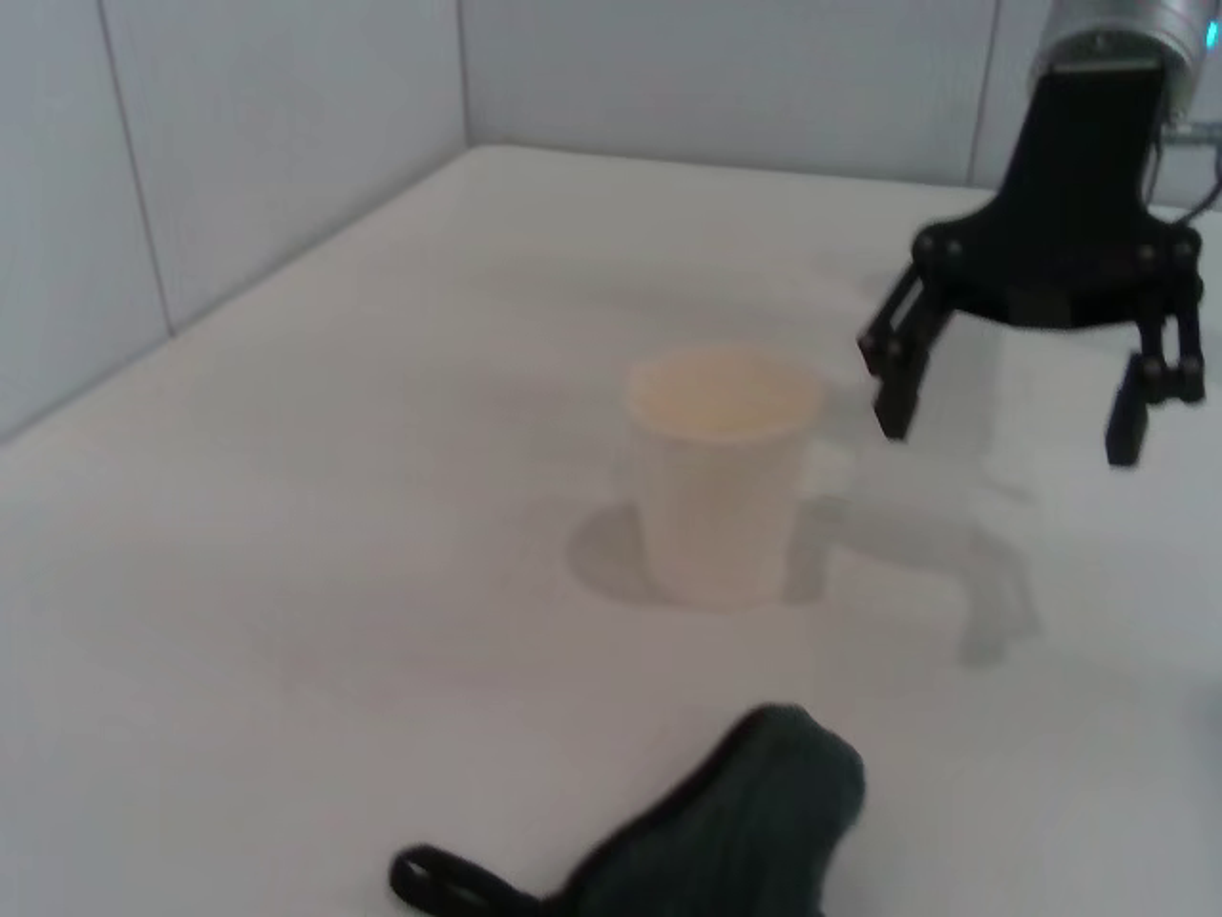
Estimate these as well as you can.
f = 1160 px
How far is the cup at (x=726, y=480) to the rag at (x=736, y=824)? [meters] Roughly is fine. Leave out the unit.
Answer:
0.12
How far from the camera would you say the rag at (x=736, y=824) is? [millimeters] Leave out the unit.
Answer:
319
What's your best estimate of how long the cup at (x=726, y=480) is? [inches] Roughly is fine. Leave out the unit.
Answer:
4
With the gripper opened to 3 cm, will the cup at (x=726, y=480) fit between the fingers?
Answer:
no
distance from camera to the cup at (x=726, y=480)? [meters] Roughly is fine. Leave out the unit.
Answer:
0.39
